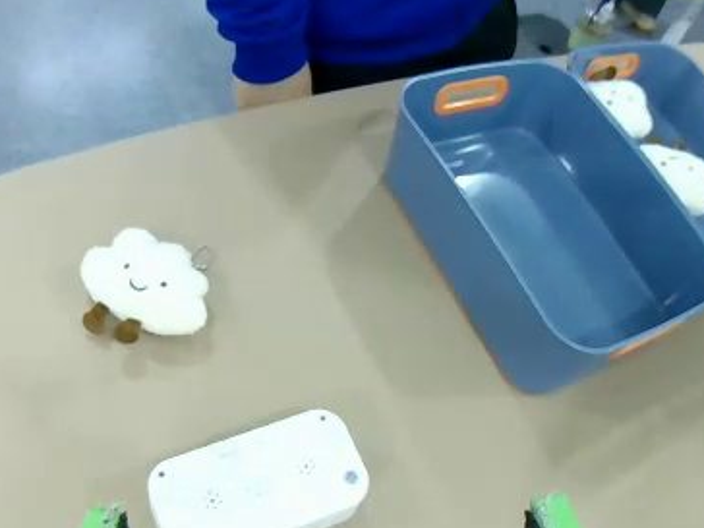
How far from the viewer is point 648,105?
78.0cm

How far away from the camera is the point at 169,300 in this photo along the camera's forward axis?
49.3 cm

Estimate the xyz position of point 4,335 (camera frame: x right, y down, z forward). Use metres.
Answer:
(-0.266, 0.051, 0.491)

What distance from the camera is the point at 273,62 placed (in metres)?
0.686

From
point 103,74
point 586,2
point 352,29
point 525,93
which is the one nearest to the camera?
point 525,93

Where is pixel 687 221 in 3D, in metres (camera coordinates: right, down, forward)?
(0.291, -0.042, 0.563)

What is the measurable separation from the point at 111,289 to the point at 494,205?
1.140 ft

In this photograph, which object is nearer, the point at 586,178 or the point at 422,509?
the point at 422,509

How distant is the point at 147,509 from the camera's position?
0.442m

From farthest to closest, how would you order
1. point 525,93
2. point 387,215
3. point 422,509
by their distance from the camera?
point 525,93 → point 387,215 → point 422,509

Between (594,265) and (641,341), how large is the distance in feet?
0.472

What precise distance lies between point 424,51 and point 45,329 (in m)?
0.546

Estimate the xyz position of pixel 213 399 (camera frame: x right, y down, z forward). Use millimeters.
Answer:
(-100, 97, 496)

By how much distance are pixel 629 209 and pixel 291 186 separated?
0.312 m

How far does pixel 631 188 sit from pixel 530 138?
0.128 m

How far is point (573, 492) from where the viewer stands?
1.663 feet

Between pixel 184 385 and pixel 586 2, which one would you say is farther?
pixel 586 2

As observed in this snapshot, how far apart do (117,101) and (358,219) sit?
1409 mm

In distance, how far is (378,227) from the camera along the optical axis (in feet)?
2.004

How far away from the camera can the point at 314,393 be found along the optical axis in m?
0.513

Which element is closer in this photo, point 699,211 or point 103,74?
point 699,211

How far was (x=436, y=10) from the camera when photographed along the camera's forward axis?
2.468 feet

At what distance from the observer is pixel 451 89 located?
62.1 cm
